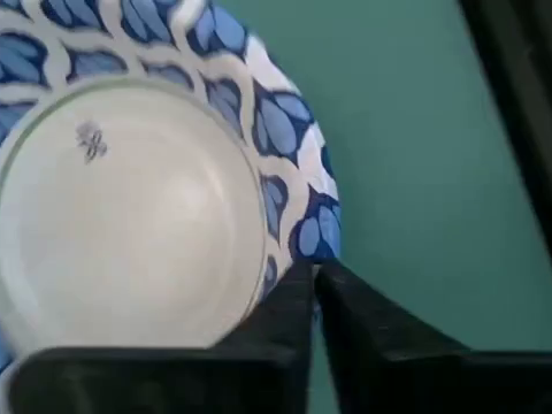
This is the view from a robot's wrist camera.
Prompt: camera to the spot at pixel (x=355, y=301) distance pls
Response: around 75 mm

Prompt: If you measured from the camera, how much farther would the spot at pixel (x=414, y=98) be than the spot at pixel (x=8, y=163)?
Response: around 35 mm

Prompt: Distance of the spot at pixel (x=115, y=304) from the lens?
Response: around 145 mm

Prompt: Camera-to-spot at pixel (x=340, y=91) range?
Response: around 189 mm

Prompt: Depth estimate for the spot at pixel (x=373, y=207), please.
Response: around 183 mm

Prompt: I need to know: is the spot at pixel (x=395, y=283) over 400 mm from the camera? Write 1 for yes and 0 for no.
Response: 0

